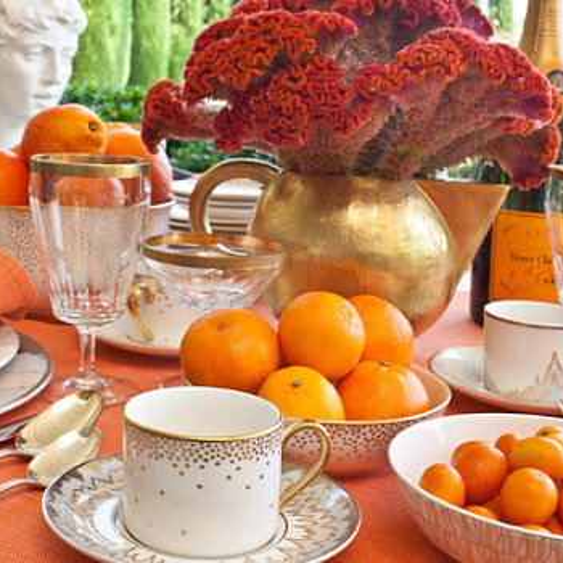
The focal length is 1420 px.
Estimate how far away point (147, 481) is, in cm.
72.1
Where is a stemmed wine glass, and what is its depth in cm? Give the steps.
Location: (89, 248)
Edge pixels: (86, 155), (108, 402)
Apparent size = sqrt((108 - 86)**2 + (402 - 155)**2) = 248 px
True size ~ 16.1 cm
Depth = focal length * true size / apparent size = 1420 * 16.1 / 248 = 92.2 cm
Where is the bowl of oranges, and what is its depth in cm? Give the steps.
Location: (322, 372)
Edge pixels: (187, 330), (444, 410)
Apparent size = sqrt((444 - 187)**2 + (410 - 330)**2) = 269 px
True size ~ 16.3 cm
Depth = focal length * true size / apparent size = 1420 * 16.3 / 269 = 86.0 cm
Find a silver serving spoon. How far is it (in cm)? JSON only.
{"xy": [23, 446], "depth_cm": 84.3}
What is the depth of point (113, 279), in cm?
93.9
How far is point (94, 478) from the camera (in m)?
0.785
